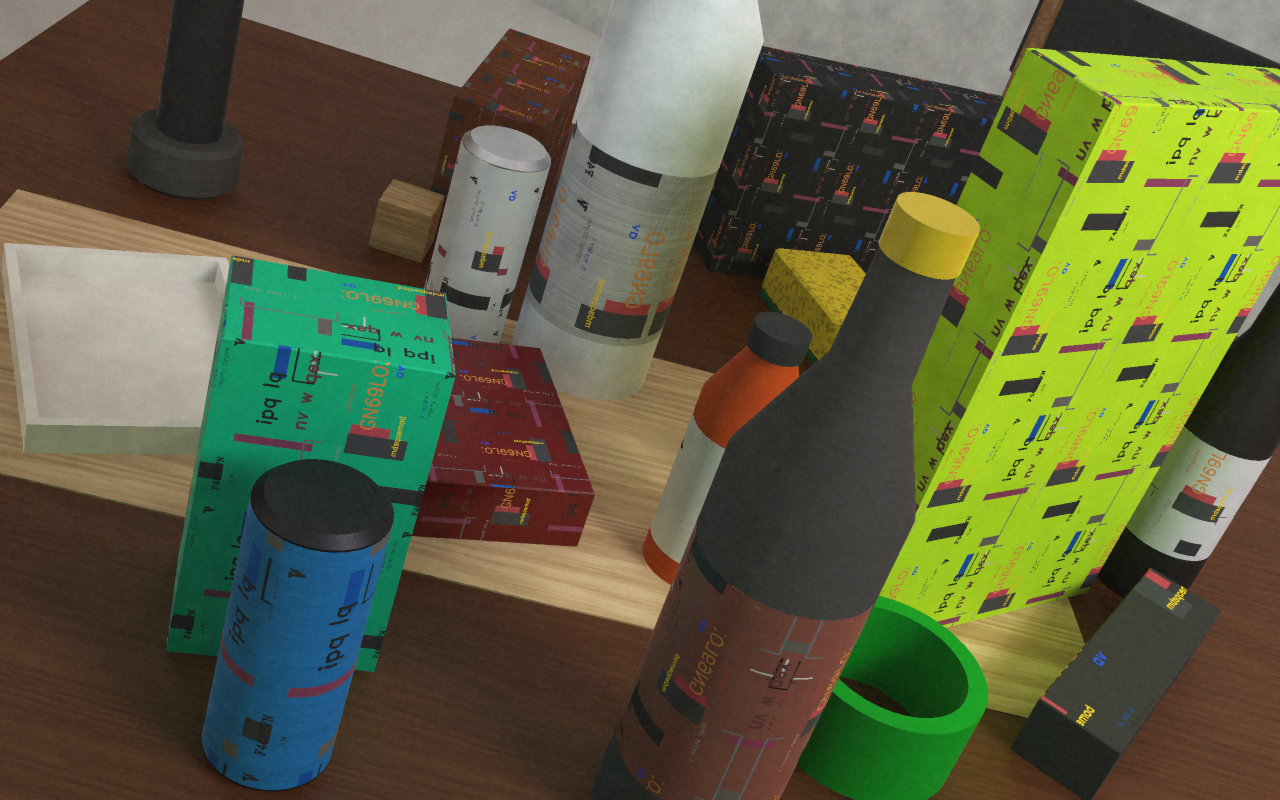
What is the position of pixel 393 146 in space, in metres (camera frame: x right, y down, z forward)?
(-0.188, -0.193, 1.161)

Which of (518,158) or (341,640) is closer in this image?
(341,640)

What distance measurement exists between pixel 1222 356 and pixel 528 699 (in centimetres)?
42.2

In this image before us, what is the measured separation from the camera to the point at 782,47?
12.485ft

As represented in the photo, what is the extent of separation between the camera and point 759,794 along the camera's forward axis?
24.27 inches

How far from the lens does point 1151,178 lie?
69.0 cm

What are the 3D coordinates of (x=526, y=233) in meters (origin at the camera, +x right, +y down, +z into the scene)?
(-0.067, -0.098, 0.902)

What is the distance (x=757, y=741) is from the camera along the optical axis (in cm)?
59.5

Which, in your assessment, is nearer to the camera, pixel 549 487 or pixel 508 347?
pixel 549 487

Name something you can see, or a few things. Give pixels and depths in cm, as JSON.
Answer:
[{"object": "box", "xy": [1083, 318], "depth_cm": 73.0}]

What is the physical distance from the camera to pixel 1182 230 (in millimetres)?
731

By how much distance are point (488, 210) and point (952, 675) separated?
0.367 m

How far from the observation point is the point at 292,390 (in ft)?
1.960

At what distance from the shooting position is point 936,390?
73.6 centimetres

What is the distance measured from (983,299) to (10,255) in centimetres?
53.0

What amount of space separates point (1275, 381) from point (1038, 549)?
163 millimetres

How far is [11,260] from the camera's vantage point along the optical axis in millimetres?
845
